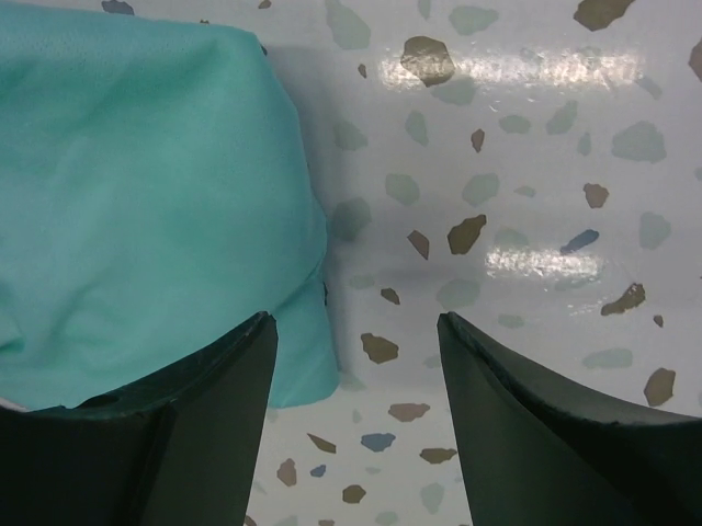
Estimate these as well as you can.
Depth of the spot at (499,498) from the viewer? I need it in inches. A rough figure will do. 3 in
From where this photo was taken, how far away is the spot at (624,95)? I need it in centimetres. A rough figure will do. 16 cm
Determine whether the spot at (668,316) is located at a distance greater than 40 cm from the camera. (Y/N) N
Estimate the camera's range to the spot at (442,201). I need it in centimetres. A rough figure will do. 18 cm
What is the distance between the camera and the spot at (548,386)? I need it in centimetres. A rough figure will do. 8 cm
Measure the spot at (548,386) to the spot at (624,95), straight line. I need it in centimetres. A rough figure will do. 13 cm
